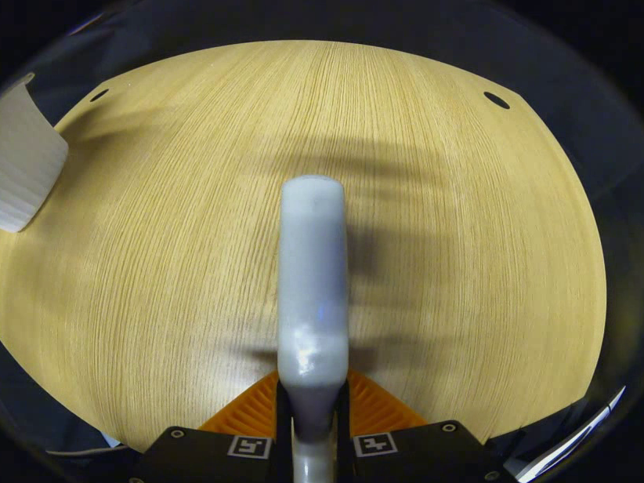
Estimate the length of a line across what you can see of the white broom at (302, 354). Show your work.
Real span ≈ 3.3 cm
Edges: (277, 354), (349, 354)
Span in the image = 349 − 277 = 72 px
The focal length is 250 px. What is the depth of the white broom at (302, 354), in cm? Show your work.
Depth = focal length × real span / span in the image = 250 × 3.3 / 72 = 11.5 cm
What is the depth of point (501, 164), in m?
0.204
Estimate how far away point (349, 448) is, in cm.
6.2
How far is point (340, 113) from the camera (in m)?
0.219
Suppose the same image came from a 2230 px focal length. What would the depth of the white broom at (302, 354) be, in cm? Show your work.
Depth = focal length × real span / span in the image = 2230 × 3.3 / 72 = 102.2 cm
